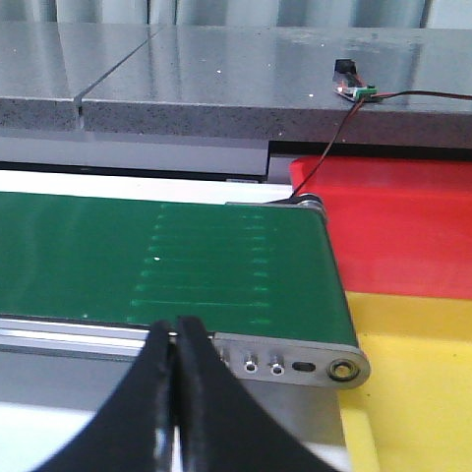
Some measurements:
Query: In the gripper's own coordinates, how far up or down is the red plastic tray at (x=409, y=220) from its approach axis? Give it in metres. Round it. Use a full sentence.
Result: The up/down move of the end effector in its own frame that lines it up with the red plastic tray at (x=409, y=220) is 0.10 metres down.
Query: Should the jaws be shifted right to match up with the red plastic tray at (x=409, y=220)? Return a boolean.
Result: true
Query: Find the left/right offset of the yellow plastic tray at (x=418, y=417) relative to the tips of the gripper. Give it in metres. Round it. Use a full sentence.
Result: I need to move sideways to line up with the yellow plastic tray at (x=418, y=417), and the move is 0.14 metres to the right.
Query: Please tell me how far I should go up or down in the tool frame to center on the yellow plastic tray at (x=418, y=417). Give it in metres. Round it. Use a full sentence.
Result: The up/down move of the end effector in its own frame that lines it up with the yellow plastic tray at (x=418, y=417) is 0.14 metres down.
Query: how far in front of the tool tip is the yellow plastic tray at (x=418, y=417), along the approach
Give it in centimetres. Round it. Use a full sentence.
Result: The gripper's remaining advance to be level with the yellow plastic tray at (x=418, y=417) is 14 centimetres.
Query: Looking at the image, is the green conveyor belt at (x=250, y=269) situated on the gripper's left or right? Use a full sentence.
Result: To reach the green conveyor belt at (x=250, y=269), the hand has to go right.
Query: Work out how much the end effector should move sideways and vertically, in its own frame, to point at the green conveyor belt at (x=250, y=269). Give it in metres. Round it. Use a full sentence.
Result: To center the green conveyor belt at (x=250, y=269) on the tool axis, the gripper moves 0.05 metres to the right and 0.06 metres down.
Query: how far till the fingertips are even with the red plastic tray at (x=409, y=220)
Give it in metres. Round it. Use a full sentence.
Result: Along the tool axis, the red plastic tray at (x=409, y=220) sits beyond the tool tip by 0.37 metres.
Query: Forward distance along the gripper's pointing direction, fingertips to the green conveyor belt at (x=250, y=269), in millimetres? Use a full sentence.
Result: Along the gripper's pointing direction, the green conveyor belt at (x=250, y=269) lies ahead of the fingertips by 182 millimetres.
